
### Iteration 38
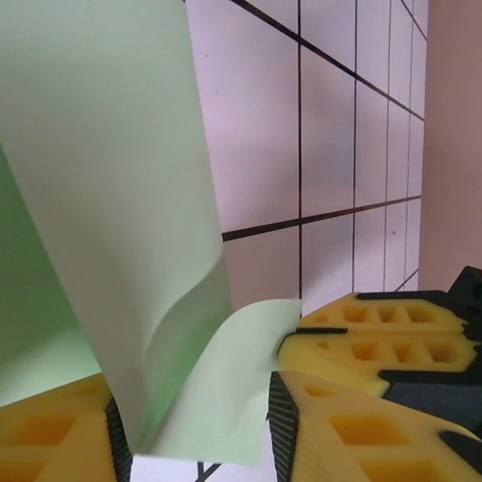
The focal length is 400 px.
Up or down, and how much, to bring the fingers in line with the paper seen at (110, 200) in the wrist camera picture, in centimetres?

up by 3.0


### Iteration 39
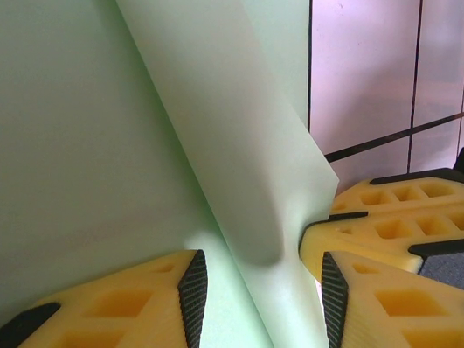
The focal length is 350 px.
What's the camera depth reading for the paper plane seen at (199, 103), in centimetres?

8.9


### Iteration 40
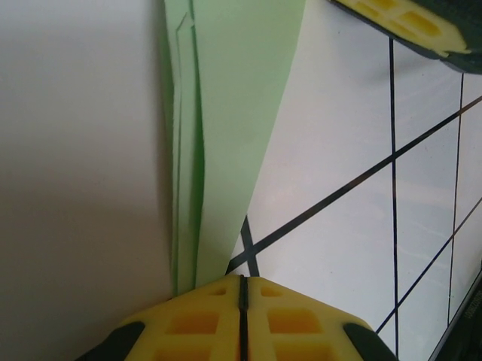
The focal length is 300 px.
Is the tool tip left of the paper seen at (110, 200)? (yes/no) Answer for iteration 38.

no

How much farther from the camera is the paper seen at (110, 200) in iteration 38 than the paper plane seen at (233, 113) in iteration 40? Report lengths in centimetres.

3.8

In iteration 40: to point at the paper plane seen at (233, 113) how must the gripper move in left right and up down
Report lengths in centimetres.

left by 0.3 and up by 5.3

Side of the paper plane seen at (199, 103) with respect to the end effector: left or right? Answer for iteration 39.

left

